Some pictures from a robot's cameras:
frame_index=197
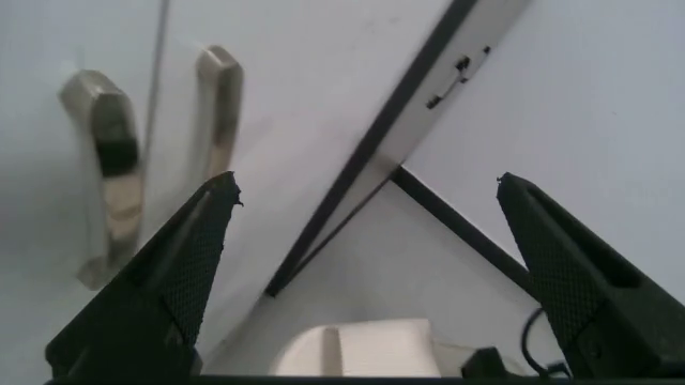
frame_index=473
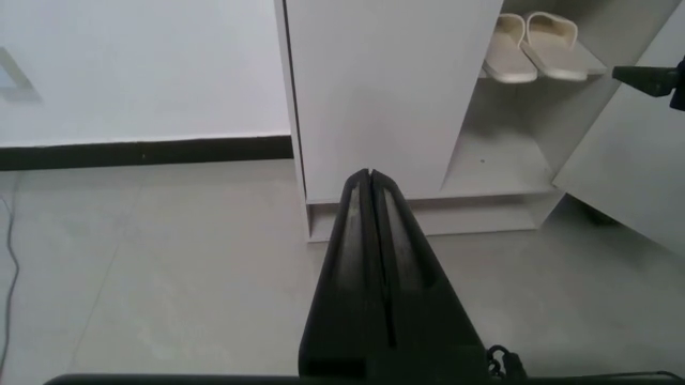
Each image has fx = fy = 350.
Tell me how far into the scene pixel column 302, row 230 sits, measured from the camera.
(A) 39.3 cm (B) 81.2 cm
(B)
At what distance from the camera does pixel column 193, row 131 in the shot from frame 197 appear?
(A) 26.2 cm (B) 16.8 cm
(B)
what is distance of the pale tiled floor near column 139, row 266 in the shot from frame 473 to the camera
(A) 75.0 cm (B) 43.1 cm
(A)
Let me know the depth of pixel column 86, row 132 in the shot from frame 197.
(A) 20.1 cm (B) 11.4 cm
(B)
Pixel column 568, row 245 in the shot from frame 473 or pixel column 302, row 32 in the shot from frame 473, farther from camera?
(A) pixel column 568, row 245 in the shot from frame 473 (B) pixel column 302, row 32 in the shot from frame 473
(A)
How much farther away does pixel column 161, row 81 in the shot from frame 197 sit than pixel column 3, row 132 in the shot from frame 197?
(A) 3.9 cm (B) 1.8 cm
(A)
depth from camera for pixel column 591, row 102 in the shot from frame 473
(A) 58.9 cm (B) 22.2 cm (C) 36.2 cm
(A)
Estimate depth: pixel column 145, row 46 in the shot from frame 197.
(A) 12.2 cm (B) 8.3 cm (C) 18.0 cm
(A)
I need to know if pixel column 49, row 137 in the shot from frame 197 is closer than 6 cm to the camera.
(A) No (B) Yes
(A)
